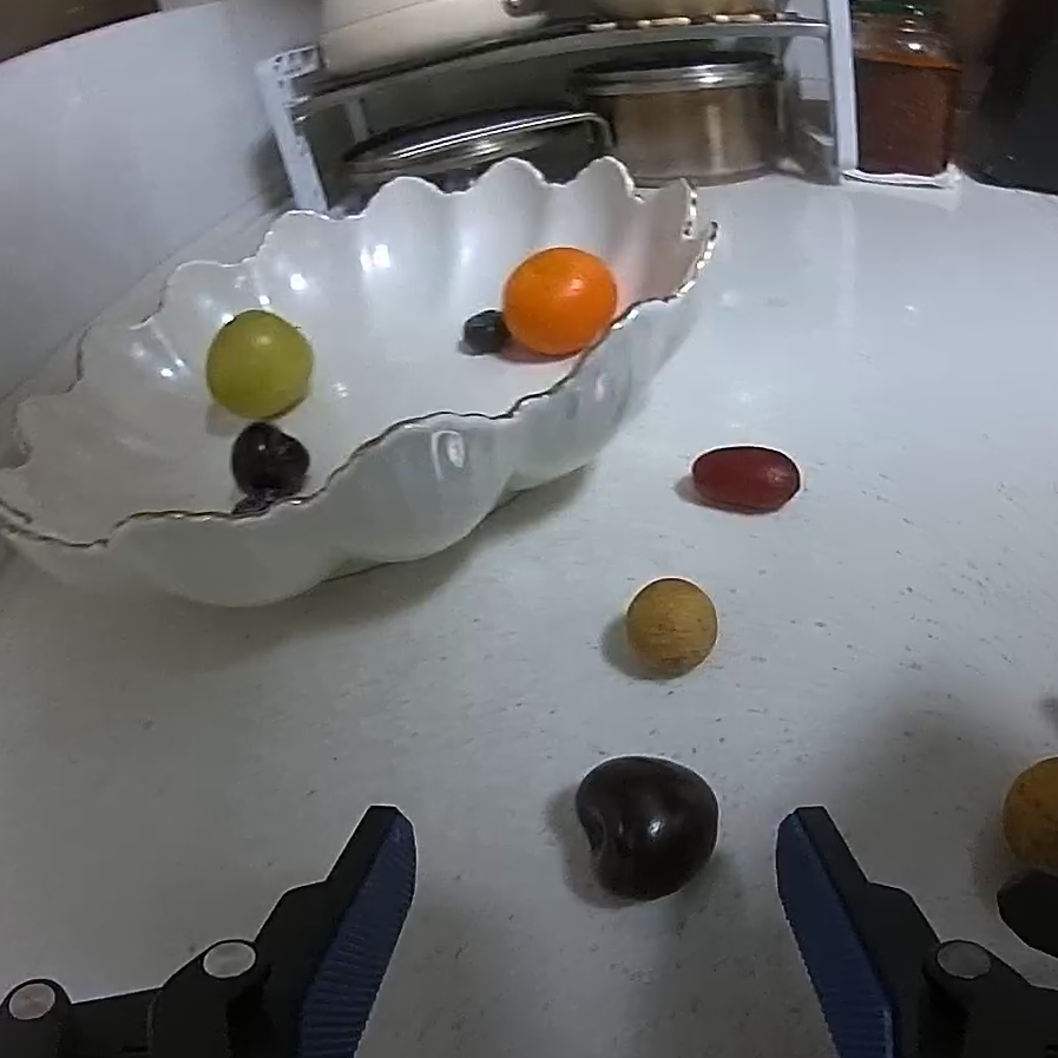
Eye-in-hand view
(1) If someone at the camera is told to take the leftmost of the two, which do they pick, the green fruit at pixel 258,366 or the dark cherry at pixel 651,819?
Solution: the green fruit
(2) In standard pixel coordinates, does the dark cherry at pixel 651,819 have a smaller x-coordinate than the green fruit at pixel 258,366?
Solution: no
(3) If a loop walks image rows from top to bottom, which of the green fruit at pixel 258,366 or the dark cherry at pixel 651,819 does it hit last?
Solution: the dark cherry
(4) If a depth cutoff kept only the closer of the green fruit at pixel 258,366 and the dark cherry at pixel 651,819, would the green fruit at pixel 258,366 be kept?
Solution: no
